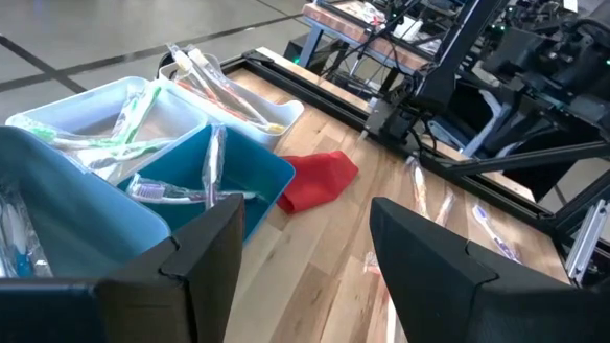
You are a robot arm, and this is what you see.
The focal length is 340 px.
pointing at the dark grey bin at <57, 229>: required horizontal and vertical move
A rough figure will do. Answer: Move the gripper 9 inches to the left and 5 inches down.
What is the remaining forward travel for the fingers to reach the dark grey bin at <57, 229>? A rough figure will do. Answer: 7 inches or so.
